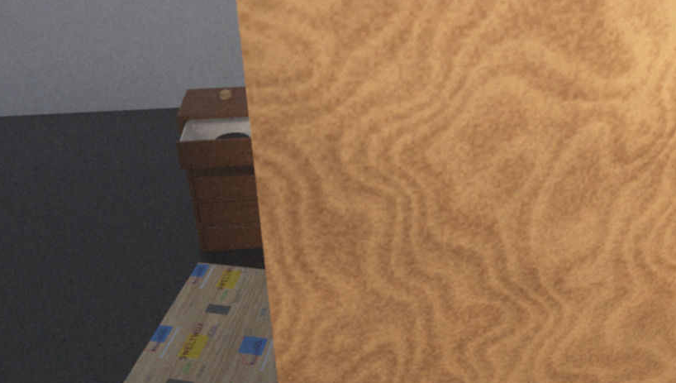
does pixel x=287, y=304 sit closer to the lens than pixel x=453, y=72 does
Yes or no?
no
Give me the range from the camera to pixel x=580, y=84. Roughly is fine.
27 cm
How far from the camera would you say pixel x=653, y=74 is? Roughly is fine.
28 cm
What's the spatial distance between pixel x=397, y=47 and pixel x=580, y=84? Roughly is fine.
10 cm
